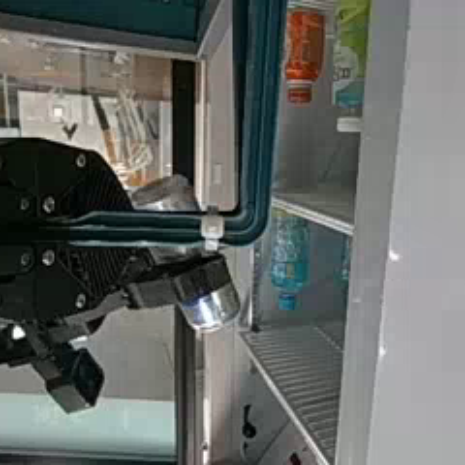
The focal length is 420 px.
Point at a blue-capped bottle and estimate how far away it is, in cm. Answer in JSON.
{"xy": [289, 235], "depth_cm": 70.9}
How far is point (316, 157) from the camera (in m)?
0.818
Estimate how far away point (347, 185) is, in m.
0.776
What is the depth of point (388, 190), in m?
0.282
